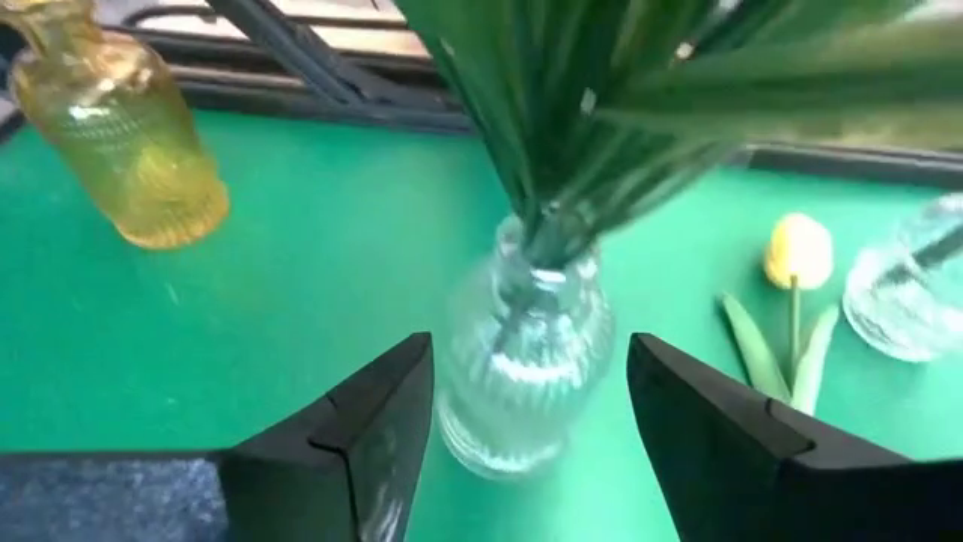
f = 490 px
For the arm to point straight at the vase at 95,89, its up/down shift in the gripper's own frame is 2.3in up.
Distance from the claw tips to the yellow bud is estimated at 9.7in.
The lateral correction needed for the vase at 95,89 is to the left.
Counting only the direction the gripper points, the vase at 95,89 is ahead of the jaw tips by 5.4in.
